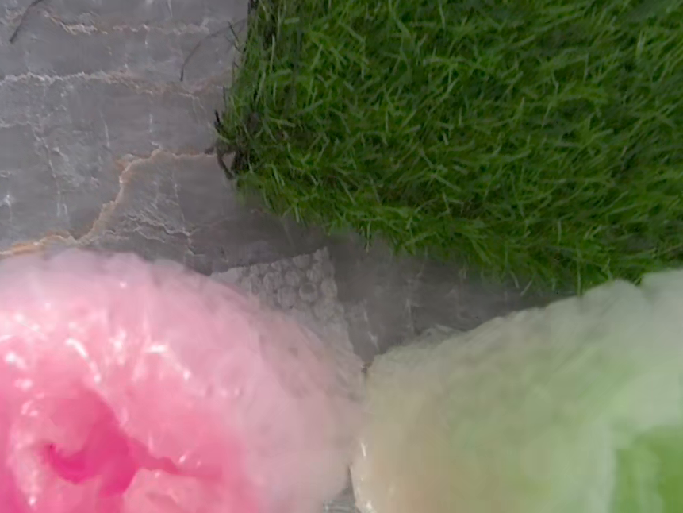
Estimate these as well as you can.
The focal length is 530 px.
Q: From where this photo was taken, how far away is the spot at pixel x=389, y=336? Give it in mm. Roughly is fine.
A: 254 mm
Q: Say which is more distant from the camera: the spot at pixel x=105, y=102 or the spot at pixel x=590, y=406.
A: The spot at pixel x=105, y=102
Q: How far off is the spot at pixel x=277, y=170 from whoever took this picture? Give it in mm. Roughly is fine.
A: 215 mm
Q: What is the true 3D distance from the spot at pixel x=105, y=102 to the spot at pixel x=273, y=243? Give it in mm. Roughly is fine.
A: 110 mm
